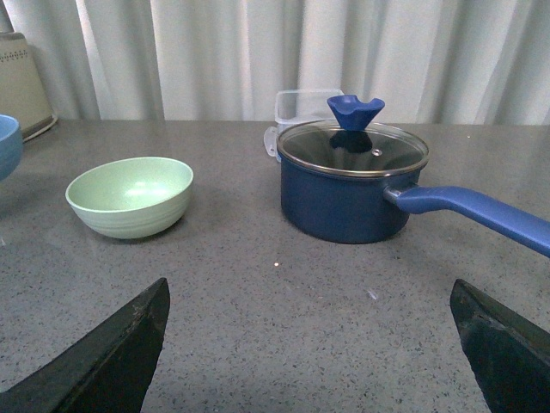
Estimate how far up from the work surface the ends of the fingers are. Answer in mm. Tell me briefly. The tool tip's height over the work surface is 155 mm.
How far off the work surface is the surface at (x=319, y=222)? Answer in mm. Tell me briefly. The surface at (x=319, y=222) is 23 mm above the work surface.
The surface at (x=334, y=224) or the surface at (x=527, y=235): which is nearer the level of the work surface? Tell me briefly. Of the surface at (x=334, y=224) and the surface at (x=527, y=235), the surface at (x=334, y=224) is lower.
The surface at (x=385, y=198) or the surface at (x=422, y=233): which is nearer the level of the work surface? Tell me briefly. The one that's lower is the surface at (x=422, y=233).
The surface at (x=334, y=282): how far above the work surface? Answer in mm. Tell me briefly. The surface at (x=334, y=282) is 0 mm above the work surface.
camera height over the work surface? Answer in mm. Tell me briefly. The camera is 226 mm above the work surface.
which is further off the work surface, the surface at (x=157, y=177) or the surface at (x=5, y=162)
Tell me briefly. Of the surface at (x=157, y=177) and the surface at (x=5, y=162), the surface at (x=5, y=162) is higher.
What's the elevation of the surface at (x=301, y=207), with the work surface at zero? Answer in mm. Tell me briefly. Measured up from the work surface, the surface at (x=301, y=207) is at 35 mm.
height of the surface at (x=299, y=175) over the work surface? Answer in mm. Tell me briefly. The surface at (x=299, y=175) is 74 mm above the work surface.
